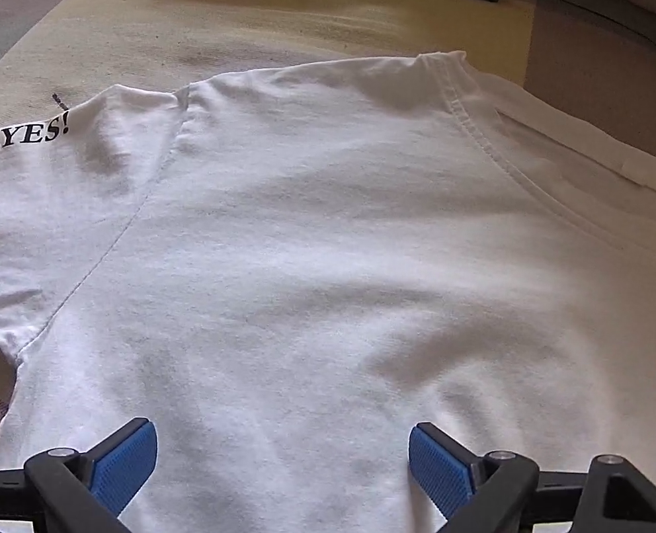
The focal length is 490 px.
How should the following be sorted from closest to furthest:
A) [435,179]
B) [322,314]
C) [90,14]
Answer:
[322,314] → [435,179] → [90,14]

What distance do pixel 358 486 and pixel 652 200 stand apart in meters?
0.187

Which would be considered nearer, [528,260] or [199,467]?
[199,467]

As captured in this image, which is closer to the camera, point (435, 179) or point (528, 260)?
point (528, 260)

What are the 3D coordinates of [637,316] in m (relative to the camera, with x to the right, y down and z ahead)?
(0.126, 0.017, 0.171)

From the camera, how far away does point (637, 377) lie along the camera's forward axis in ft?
0.520

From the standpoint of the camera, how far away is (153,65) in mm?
255

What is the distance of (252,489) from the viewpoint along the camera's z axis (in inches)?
5.73

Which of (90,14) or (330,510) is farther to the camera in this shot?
(90,14)

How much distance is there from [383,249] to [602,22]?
25.9 cm

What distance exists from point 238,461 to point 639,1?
1.250 feet

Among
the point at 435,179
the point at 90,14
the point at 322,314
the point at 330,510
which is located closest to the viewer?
the point at 330,510

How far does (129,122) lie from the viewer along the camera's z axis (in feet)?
0.737

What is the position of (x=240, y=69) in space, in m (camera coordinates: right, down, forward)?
(-0.045, -0.108, 0.250)

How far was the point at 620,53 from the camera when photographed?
0.857 feet

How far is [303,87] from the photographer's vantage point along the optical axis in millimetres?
238

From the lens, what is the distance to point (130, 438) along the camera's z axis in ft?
0.367

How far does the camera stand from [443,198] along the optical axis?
201mm

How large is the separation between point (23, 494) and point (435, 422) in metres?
0.124

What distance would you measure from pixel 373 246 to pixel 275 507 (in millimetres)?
102

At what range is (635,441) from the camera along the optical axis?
0.146m

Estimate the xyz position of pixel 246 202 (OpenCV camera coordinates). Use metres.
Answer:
(-0.033, -0.027, 0.203)

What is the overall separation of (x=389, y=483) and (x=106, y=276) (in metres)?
0.133
